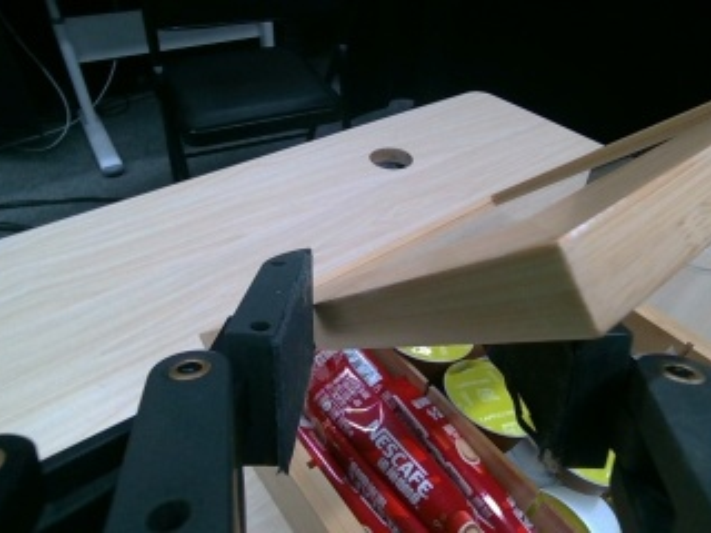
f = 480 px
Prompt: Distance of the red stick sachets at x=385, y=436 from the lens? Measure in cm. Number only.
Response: 21.3

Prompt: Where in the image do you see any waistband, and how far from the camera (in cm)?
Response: waistband not visible

